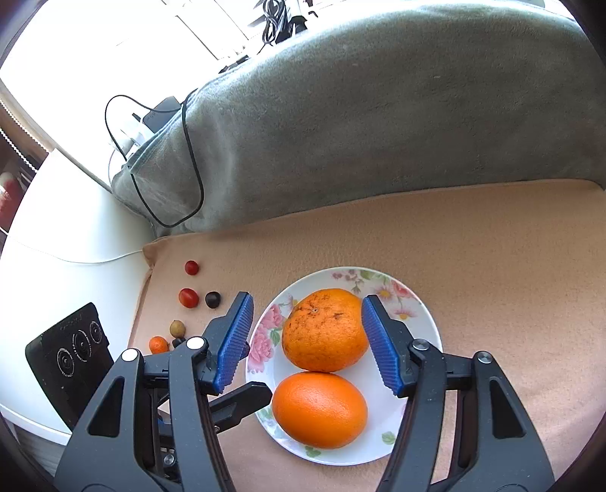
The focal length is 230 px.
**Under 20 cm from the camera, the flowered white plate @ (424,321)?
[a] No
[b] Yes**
b

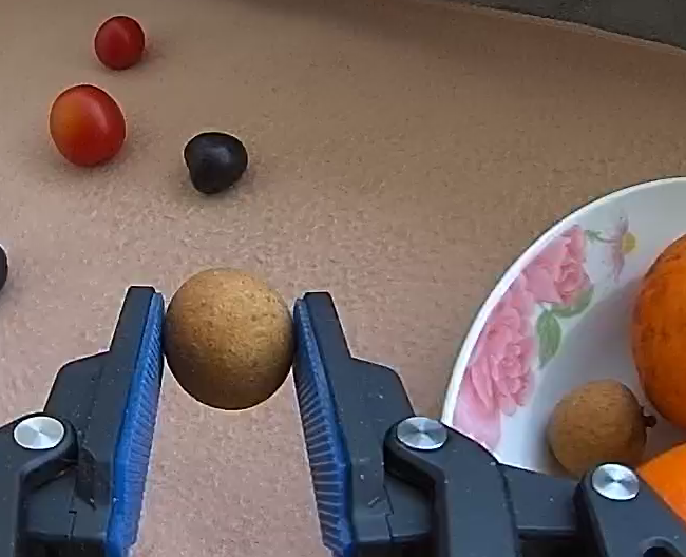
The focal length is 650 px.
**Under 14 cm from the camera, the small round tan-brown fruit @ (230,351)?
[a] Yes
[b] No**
a

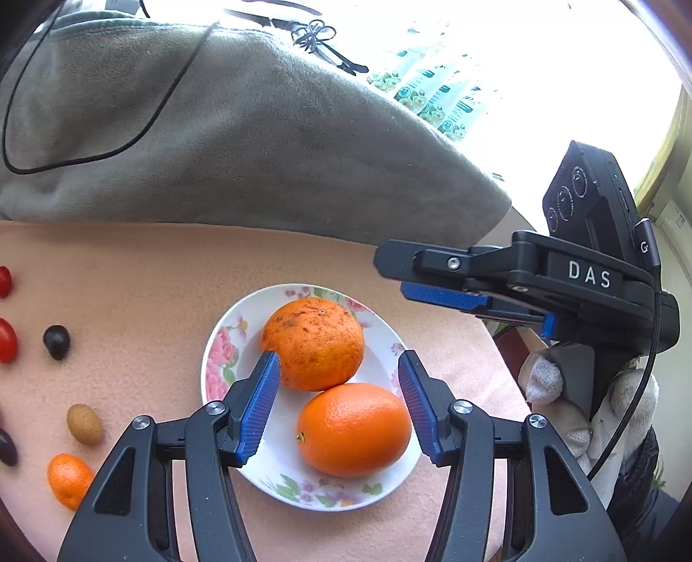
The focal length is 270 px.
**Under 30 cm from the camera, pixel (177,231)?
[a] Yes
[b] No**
a

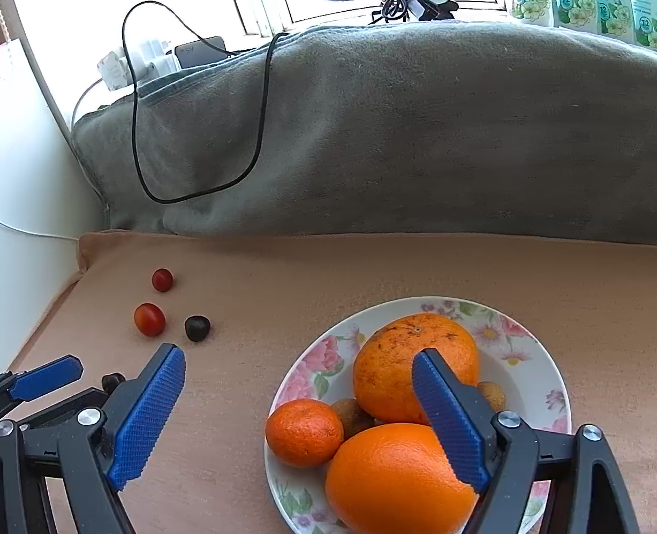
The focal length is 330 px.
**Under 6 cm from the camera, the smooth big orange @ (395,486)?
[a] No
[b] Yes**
a

